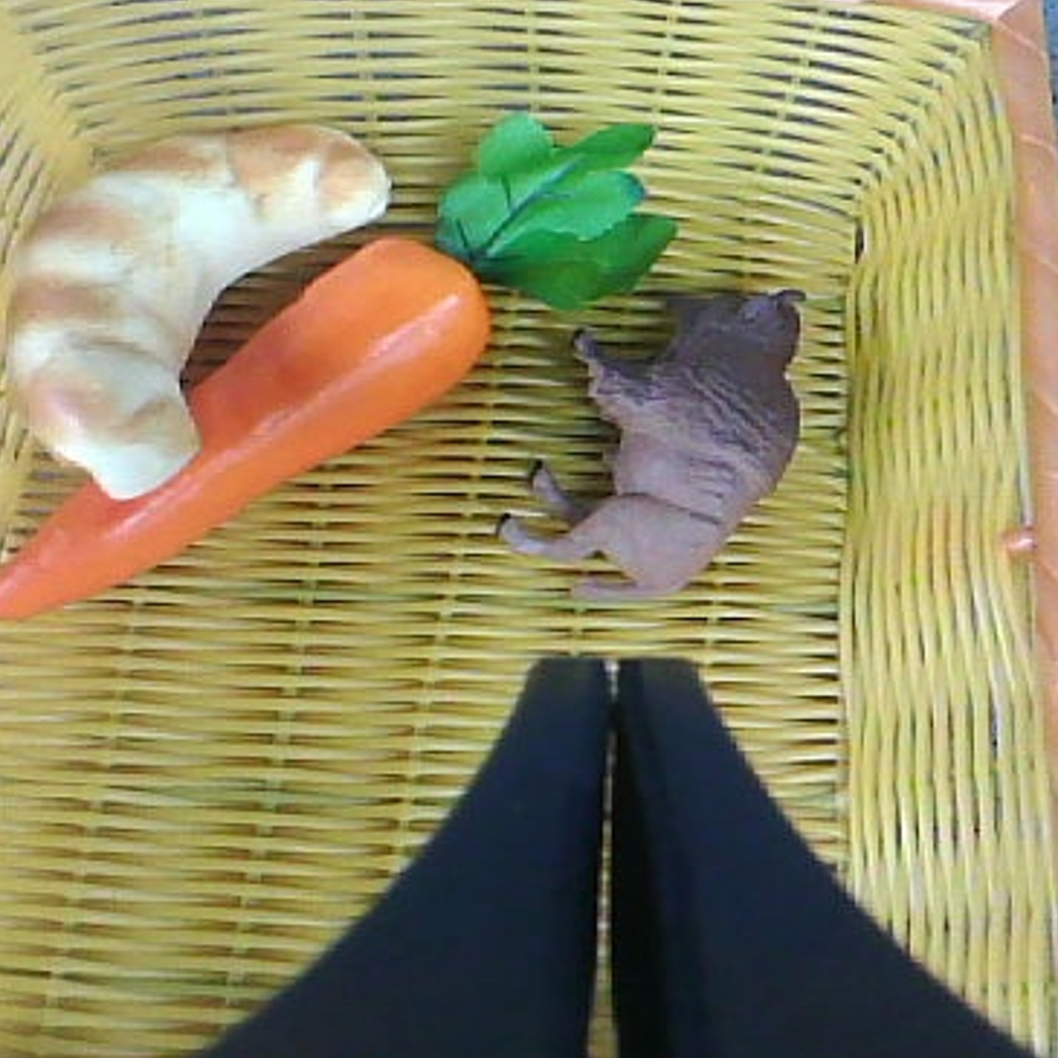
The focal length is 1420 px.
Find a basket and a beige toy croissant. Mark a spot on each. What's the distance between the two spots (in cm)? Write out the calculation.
Basket: at (13, 856), depth ≈ 33.5 cm
Beige toy croissant: at (128, 262), depth ≈ 33.9 cm
Difference across the image ≈ 14.1 cm
Depth difference = 33.9 − 33.5 = 0.4 cm
Distance = √(difference across the image² + depth difference²) = √(14.1² + 0.4²) = 14.1 cm
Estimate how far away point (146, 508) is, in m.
0.338
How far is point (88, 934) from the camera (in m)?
0.331
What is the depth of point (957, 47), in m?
0.376
